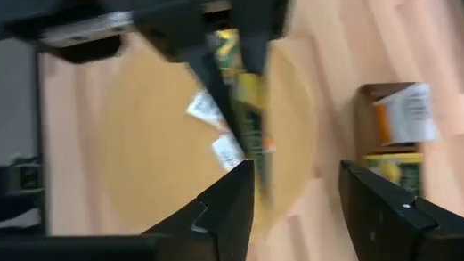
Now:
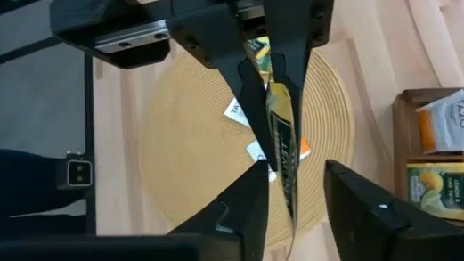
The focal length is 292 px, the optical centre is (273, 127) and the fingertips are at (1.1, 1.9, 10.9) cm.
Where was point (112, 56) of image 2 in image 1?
[66, 51]
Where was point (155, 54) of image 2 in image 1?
[110, 50]
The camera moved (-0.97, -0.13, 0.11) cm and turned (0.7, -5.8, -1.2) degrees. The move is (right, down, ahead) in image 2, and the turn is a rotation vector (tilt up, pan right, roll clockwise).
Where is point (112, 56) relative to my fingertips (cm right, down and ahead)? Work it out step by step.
Same point in image 1: (66, 51)
Lens distortion: small
With the camera's turn undone = (66, 51) rotated by (-0.7, 5.8, 1.2) degrees = (110, 56)
Parallax in x = 110 − 112 = -2 px, too small to triangulate
Depth ≈ 16.2 cm
Right of the camera = (x − centre x) × depth / focal length = (112 − 273) × 16.2 / 292 = -8.9 cm
Down from the camera = (y − centre y) × depth / focal length = (56 − 127) × 16.2 / 292 = -3.9 cm
Offset = (right, down, depth) − fingertips = (-8.9, -3.9, 16.2) − (1.1, 1.9, 10.9) = (-10.0, -5.8, 5.3) cm
Between the fingers? no
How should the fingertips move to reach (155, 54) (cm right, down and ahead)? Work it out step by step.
Same point in image 1: (110, 50)
Lens distortion: small
With the camera's turn undone = (110, 50) rotated by (-0.7, 5.8, 1.2) degrees = (149, 55)
Parallax in x = 149 − 155 = -6 px, too small to triangulate
Depth ≈ 17.8 cm
Right of the camera = (x − centre x) × depth / focal length = (155 − 273) × 17.8 / 292 = -7.2 cm
Down from the camera = (y − centre y) × depth / focal length = (54 − 127) × 17.8 / 292 = -4.5 cm
Offset = (right, down, depth) − fingertips = (-7.2, -4.5, 17.8) − (1.1, 1.9, 10.9) = (-8.3, -6.4, 6.9) cm
Between the fingers? no
